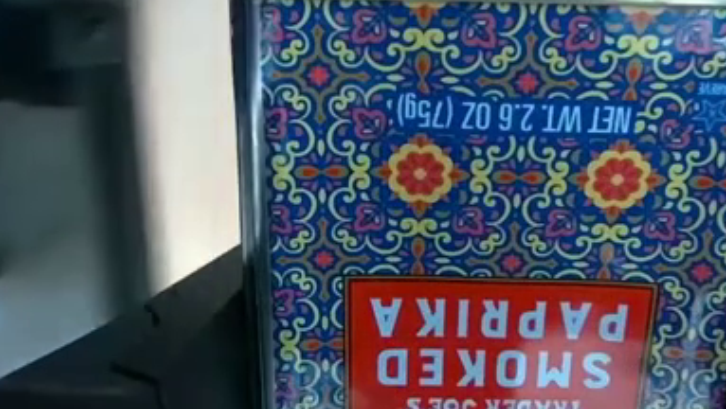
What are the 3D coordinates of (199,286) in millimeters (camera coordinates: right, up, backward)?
(-21, -10, -83)

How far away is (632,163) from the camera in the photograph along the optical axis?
6.4cm

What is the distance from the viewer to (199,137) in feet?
0.68

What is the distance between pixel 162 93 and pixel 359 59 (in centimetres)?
15.5

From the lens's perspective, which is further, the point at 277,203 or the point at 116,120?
the point at 116,120

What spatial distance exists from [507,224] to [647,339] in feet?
0.07

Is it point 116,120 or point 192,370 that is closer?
point 192,370

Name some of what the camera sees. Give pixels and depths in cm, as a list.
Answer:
- paprika tin (505, 222): 6.8 cm

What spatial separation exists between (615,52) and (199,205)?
0.17m

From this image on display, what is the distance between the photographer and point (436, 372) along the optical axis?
0.244ft

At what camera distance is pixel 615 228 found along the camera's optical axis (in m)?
0.07

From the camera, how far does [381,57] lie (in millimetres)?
63

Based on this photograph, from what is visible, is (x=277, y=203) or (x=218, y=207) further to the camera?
(x=218, y=207)

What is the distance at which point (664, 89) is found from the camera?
6.1 centimetres

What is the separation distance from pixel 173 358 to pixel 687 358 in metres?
0.06

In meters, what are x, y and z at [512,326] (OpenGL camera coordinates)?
(0.017, -0.014, -0.072)

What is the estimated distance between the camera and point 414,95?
0.06 metres

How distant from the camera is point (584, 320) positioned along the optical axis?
0.07 metres
